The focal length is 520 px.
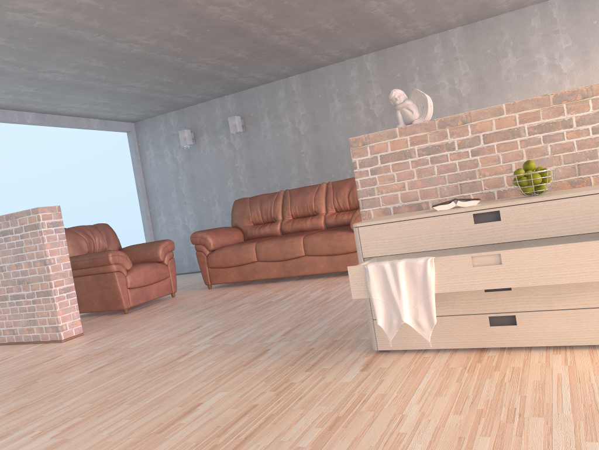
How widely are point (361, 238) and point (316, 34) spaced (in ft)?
11.9

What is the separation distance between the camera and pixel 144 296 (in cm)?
513

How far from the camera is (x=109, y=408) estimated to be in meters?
2.26

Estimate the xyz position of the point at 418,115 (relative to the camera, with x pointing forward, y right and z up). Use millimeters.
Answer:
(2714, 623, 571)

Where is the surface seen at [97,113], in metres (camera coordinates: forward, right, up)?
(7.22, -2.81, 1.54)

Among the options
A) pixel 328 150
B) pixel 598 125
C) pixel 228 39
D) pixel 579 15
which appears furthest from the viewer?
pixel 328 150

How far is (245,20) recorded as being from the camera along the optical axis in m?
4.69

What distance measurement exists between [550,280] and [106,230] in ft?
16.1

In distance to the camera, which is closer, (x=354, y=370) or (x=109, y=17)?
(x=354, y=370)

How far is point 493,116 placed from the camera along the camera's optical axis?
8.21 feet

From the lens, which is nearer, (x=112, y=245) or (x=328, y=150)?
(x=112, y=245)

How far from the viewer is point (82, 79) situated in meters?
5.61

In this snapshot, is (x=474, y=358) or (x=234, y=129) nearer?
(x=474, y=358)

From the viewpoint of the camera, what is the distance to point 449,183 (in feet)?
8.61

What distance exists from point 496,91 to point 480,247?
13.7ft

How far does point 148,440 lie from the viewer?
1.85 m

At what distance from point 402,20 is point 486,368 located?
14.2 feet

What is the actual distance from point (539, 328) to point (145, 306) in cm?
406

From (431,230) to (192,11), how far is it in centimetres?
309

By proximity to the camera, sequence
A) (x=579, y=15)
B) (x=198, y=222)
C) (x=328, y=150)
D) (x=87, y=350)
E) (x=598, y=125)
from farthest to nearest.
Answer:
(x=198, y=222)
(x=328, y=150)
(x=579, y=15)
(x=87, y=350)
(x=598, y=125)

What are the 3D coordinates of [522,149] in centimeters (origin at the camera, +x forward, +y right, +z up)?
(246, 106, 36)

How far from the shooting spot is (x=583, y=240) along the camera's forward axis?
211cm

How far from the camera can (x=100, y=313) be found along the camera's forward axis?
208 inches
